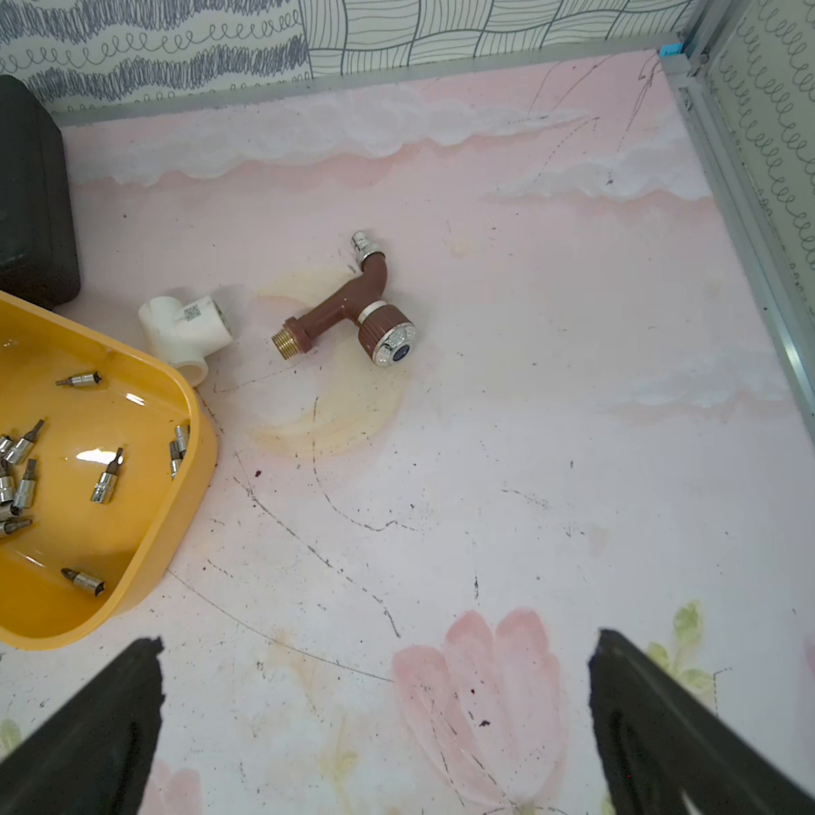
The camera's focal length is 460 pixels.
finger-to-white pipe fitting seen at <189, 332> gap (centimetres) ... 28
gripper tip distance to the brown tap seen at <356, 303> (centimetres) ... 27
